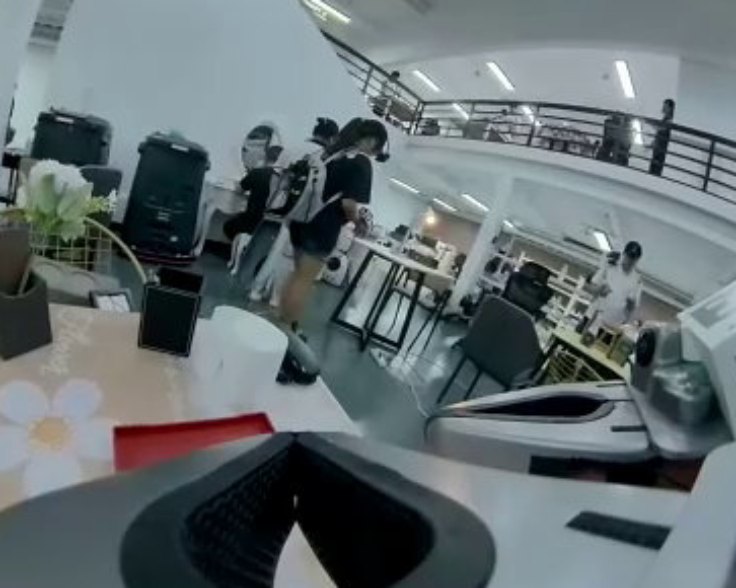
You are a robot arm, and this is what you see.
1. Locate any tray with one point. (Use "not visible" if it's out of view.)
x=189, y=436
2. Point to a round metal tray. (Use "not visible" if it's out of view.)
not visible
